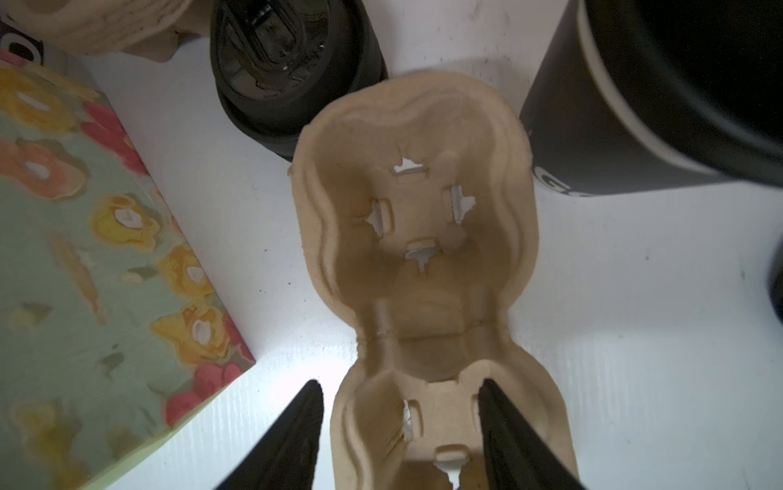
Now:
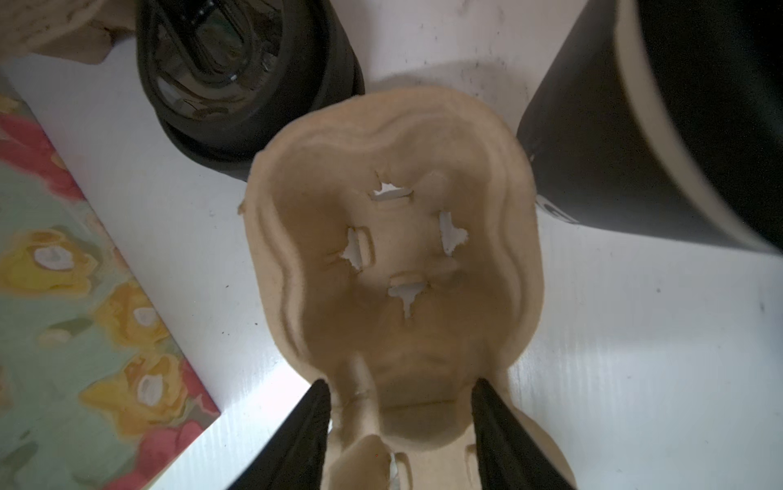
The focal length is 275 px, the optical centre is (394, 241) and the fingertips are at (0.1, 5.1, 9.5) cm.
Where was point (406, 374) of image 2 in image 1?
[421, 315]
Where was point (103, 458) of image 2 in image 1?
[169, 376]
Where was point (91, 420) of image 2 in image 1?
[159, 346]
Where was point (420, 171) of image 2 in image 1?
[435, 149]
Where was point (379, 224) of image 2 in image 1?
[399, 196]
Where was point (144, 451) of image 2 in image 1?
[198, 377]
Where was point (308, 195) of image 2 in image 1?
[342, 166]
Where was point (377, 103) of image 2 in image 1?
[403, 85]
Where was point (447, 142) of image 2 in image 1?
[459, 121]
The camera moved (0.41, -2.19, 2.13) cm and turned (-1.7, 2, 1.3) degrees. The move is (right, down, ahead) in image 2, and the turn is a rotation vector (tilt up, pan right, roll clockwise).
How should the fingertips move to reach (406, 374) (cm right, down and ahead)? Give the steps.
Match in image 1: (421, 315)
Lens distortion: small
With the camera's turn undone = (421, 315) rotated by (1.7, -2, -1.3) degrees = (413, 306)
Disparity in y = 306 - 374 = -68 px
Pixels from centre = 306 - 241 = 65 px
Depth = (focal length · move down - pixels from centre · move ahead) / disparity = (275 · (-2.19) - 65 · 2.13) / (-68) = (-602.25 - 138.45) / (-68) = -740.7 / (-68) = 10.9 cm
Right of the camera ≈ 0.5 cm
Down from the camera ≈ 4.9 cm
Offset = (right, down, depth) - fingertips = (0.5, 4.9, 10.9) - (0.1, 5.1, 9.5) = (0.4, -0.2, 1.4) cm
Would the fingertips close on that exact spot? maybe
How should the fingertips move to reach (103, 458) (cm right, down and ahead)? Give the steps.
Match in image 1: (169, 376)
Lens distortion: small
With the camera's turn undone = (169, 376) rotated by (1.7, -2, -1.3) degrees = (159, 375)
Disparity in y = 375 - 458 = -83 px
Pixels from centre = 375 - 241 = 134 px
Depth = (focal length · move down - pixels from centre · move ahead) / disparity = (275 · (-2.19) - 134 · 2.13) / (-83) = (-602.25 - 285.42) / (-83) = -887.67 / (-83) = 10.7 cm
Right of the camera ≈ -11.3 cm
Down from the camera ≈ 7.9 cm
Offset = (right, down, depth) - fingertips = (-11.3, 7.9, 10.7) - (0.1, 5.1, 9.5) = (-11.4, 2.8, 1.2) cm
Would the fingertips close on that exact spot? no
